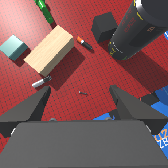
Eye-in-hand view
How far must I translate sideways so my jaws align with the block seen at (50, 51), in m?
0.06 meters to the left
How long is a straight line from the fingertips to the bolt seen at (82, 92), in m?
~0.10 meters
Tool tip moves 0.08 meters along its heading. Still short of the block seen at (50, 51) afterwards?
Yep
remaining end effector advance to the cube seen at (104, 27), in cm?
~14 centimeters
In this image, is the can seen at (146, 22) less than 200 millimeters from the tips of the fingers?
Yep
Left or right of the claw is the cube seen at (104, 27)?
Right
